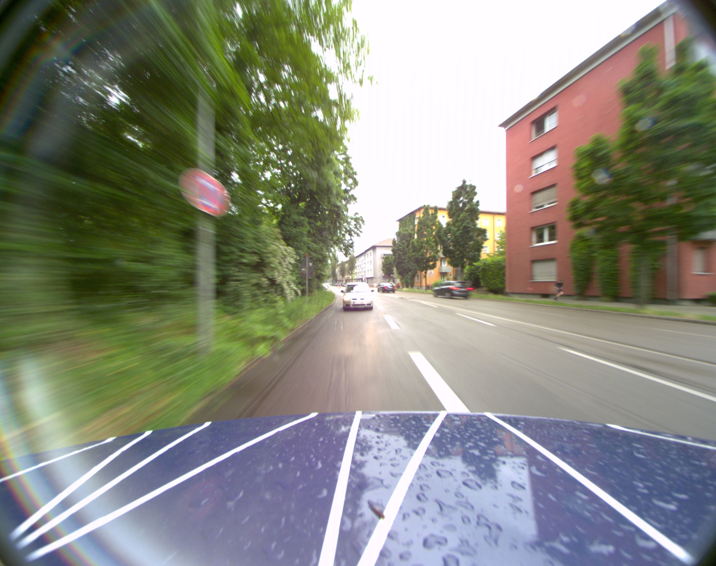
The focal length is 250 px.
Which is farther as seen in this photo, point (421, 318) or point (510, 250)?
point (510, 250)

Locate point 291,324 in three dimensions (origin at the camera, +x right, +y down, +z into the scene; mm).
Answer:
(-2146, 1217, 7918)

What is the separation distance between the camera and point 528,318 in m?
10.3

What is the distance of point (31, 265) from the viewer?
2574mm

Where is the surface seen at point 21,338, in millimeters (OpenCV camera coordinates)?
(-3390, 523, 2523)

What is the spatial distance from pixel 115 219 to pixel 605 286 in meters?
21.6

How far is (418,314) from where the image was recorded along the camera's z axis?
12.2 meters

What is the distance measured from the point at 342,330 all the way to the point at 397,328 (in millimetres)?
1891

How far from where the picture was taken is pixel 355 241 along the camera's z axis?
23.7 meters

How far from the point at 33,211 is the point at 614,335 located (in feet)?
38.2

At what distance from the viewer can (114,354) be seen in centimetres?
349

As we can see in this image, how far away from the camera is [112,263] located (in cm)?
342

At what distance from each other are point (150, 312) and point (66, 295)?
74.0 inches

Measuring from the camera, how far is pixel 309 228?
16867mm

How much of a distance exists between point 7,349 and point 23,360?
0.17m

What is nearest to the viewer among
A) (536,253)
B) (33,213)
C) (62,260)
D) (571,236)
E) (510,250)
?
(33,213)

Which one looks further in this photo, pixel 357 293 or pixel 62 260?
pixel 357 293

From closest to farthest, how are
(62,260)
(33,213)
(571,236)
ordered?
(33,213) → (62,260) → (571,236)

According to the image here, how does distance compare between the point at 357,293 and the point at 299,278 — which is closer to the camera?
the point at 357,293

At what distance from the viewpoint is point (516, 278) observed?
2122cm

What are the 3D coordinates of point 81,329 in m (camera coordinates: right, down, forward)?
(-4.01, 0.63, 3.63)

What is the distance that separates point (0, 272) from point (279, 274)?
26.3 ft

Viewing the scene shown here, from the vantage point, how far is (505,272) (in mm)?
22374
